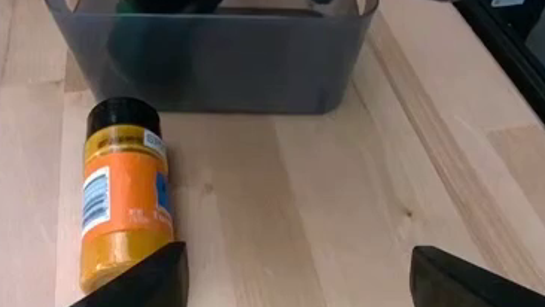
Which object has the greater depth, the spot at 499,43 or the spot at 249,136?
the spot at 499,43
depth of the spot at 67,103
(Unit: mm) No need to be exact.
around 345 mm
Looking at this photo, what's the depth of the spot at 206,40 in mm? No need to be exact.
around 290 mm
